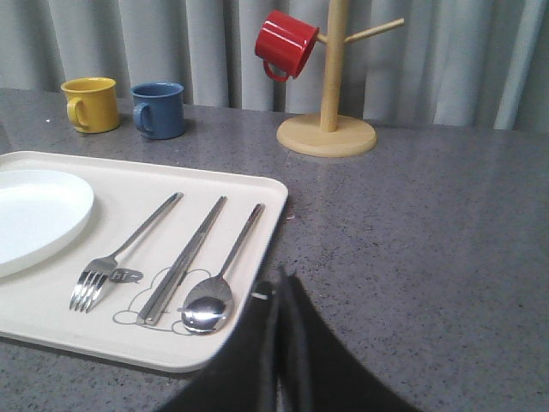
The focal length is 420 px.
Query: How far does point (510, 134) sit from point (390, 130), in mm? Leave out the unit.
Result: 181
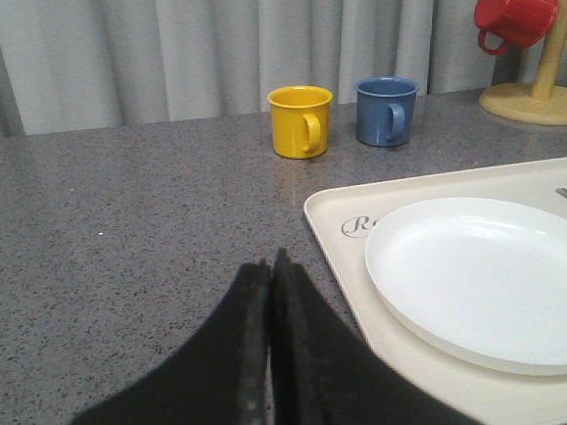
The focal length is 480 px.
Query: How far does point (249, 161) sit from point (466, 1), in mm? Leave out the unit.
Result: 433
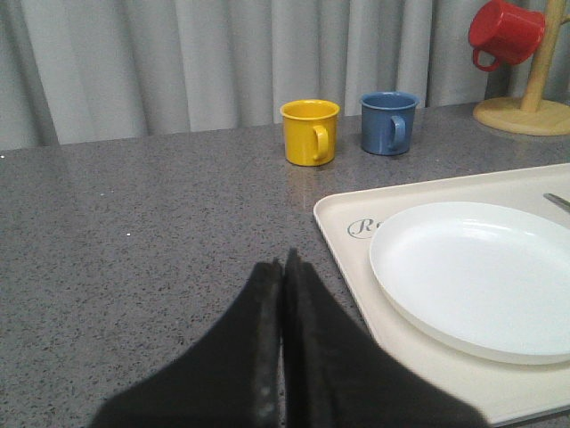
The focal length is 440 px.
Query: How far does point (183, 226) sit from point (56, 195), in mm? Leave out the unit.
Result: 187
